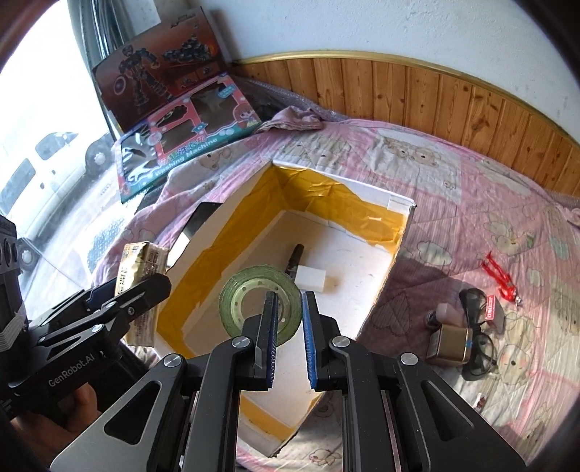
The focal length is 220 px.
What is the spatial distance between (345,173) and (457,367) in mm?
434

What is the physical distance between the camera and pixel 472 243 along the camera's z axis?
30.7 centimetres

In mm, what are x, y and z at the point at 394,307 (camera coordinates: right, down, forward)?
(155, 97, 286)

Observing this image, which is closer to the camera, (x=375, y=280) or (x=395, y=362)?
(x=395, y=362)

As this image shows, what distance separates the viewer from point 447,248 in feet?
1.036

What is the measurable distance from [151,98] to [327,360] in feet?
2.885

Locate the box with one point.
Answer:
(399, 232)

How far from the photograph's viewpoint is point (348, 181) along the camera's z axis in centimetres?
28.1

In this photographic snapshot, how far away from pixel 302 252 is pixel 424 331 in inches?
9.09

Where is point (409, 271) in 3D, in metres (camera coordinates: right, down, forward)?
(0.192, 0.048, 0.311)

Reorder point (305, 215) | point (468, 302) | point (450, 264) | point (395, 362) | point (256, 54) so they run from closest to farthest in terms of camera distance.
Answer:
point (395, 362) < point (468, 302) < point (450, 264) < point (305, 215) < point (256, 54)

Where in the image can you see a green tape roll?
(259, 305)

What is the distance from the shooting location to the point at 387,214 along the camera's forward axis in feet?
0.914

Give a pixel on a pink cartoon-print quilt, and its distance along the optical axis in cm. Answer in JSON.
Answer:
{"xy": [471, 189], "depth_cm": 37.8}

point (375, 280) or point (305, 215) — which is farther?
point (305, 215)

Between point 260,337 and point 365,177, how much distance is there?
0.445 m

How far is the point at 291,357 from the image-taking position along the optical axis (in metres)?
0.274

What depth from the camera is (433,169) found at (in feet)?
1.424

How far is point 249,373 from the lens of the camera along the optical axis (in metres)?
0.067

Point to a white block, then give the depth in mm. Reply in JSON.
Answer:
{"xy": [312, 278], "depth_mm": 315}

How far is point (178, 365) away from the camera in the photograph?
6.2cm
